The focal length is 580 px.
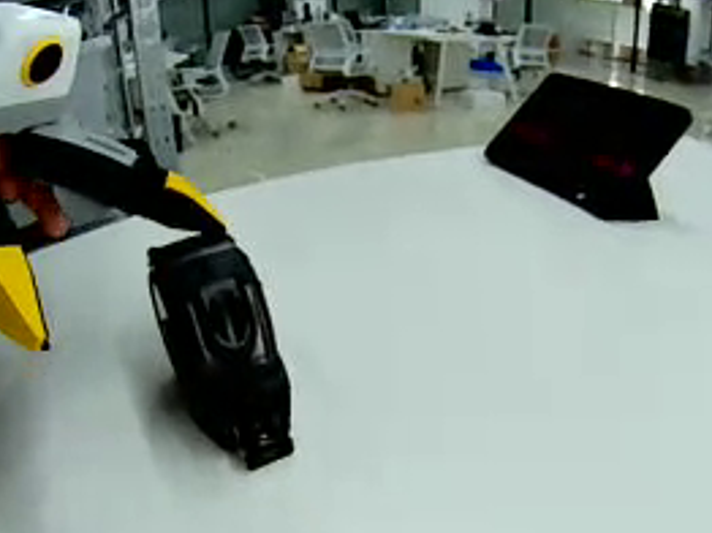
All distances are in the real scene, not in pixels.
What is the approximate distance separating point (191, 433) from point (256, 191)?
37.4 cm

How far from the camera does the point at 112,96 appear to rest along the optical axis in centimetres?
156.0

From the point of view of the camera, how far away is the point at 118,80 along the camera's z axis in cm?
140.9

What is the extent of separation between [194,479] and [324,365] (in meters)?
0.099

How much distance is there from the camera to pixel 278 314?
0.363 m

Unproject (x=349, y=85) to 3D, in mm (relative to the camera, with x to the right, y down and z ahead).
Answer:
(-61, -1509, 4604)

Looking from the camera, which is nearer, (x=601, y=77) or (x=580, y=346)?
(x=580, y=346)

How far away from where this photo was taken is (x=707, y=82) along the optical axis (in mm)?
4892

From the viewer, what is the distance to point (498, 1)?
556.4 cm

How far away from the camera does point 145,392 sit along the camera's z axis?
297 millimetres

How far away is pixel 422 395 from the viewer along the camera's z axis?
280 millimetres

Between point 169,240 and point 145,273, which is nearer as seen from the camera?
point 145,273

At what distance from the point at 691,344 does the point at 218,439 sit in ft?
0.914

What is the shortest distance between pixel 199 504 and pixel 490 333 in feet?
0.619

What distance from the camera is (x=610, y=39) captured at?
5.410m

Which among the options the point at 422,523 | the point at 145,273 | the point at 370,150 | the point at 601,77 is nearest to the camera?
the point at 422,523

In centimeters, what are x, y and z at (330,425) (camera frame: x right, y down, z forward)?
(-1.3, 7.5, 26.6)
